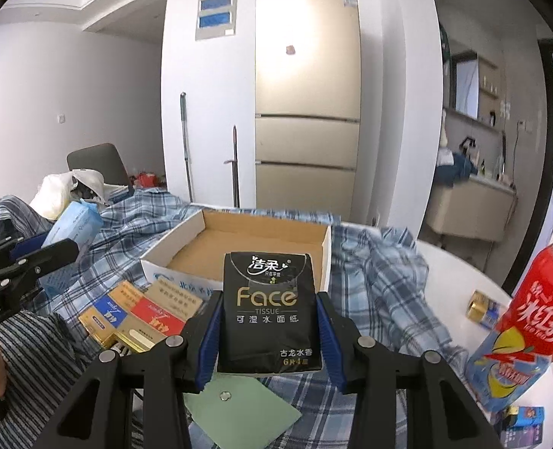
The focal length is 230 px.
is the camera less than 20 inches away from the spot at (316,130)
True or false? false
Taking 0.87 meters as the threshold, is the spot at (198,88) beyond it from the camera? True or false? true
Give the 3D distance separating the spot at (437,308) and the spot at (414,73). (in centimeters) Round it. Estimated: 123 centimeters.
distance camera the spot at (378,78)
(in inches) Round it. 51 inches.
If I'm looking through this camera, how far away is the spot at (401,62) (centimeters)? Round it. 94 centimeters, roughly.
